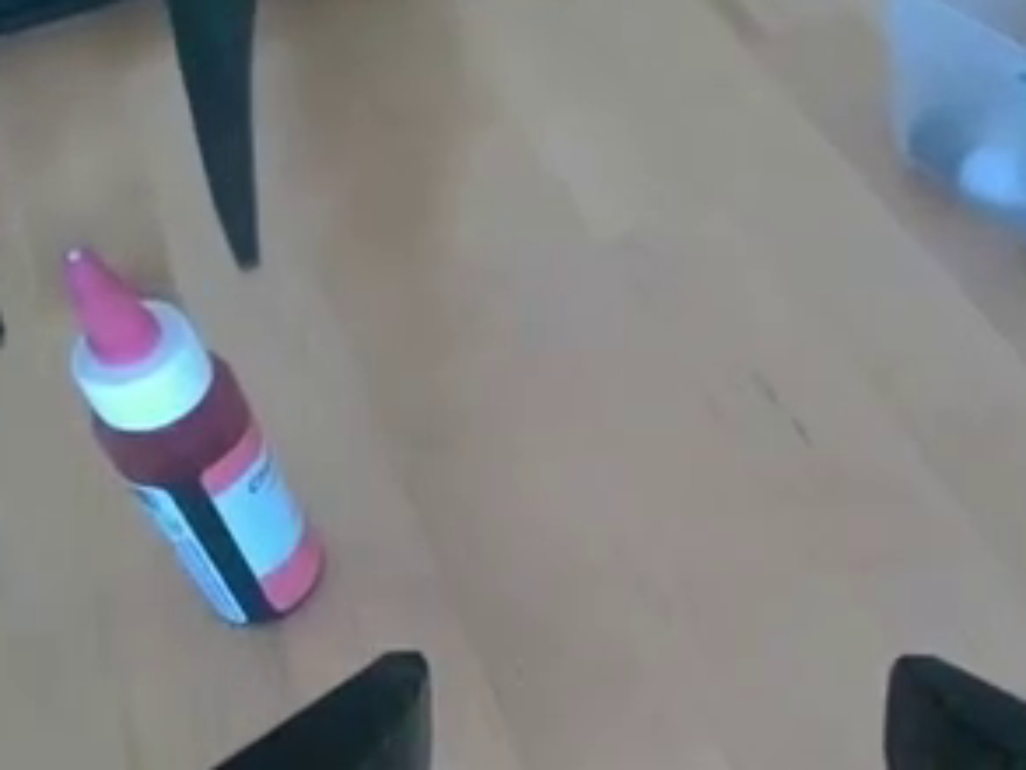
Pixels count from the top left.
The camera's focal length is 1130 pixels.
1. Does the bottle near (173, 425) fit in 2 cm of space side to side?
No
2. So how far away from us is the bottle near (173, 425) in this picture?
9.8 in
